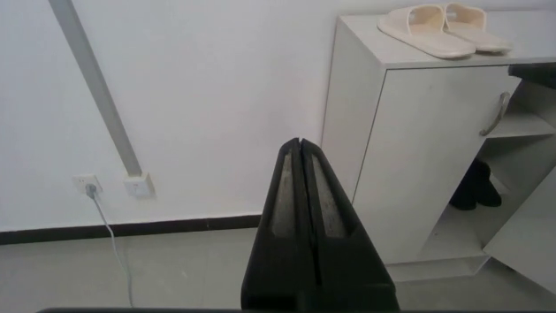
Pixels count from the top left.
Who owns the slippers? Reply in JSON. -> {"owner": null, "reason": "can't tell from the photo"}
What depth would a depth sensor at the camera report for point (502, 268)? -> Somewhere near 91.0 centimeters.
Estimate the camera's range to the shelf @ (516, 126). -> Estimated at 59.3 centimeters.
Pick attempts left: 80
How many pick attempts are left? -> 80 attempts
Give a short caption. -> Gripper facing a shoe cabinet
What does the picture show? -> A dark gripper points into a room with a pale cabinet, a pair of light slippers on top of it, and a white wall with outlets.
